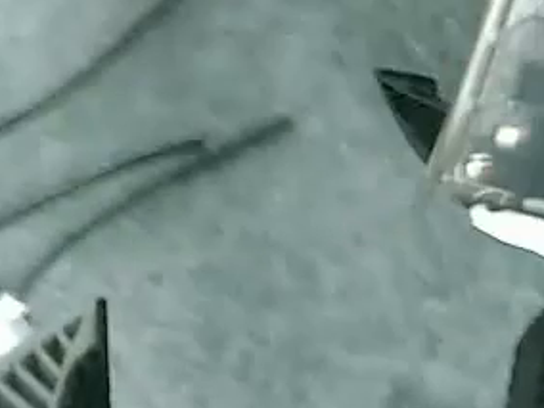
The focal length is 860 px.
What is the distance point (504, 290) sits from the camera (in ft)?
1.045

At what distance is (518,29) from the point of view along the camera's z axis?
0.653 feet

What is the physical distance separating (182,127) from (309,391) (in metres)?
0.117

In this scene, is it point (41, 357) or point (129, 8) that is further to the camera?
point (129, 8)

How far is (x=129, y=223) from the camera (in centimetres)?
35.4

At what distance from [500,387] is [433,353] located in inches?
0.98

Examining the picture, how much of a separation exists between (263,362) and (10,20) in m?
0.192

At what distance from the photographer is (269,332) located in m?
0.334

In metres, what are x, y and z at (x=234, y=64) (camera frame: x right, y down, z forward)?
(-0.015, -0.058, 0.356)

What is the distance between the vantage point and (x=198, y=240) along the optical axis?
346mm

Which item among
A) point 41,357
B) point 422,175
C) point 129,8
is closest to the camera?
point 41,357

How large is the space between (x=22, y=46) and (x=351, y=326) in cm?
19.1

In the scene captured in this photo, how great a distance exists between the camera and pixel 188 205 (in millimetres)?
349

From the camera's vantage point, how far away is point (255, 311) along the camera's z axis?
1.103 ft

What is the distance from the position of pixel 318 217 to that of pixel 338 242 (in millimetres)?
12

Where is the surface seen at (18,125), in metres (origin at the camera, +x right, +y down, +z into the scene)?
(-0.112, -0.035, 0.374)

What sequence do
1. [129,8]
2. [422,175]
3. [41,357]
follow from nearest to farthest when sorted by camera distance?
[41,357]
[422,175]
[129,8]

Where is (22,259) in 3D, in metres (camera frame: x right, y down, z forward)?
(-0.107, 0.024, 0.361)

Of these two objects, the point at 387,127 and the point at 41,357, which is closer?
the point at 41,357

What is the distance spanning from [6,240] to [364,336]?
0.157 m

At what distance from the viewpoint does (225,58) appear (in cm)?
35.7

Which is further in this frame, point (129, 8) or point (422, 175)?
point (129, 8)

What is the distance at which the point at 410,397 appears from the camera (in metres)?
0.319
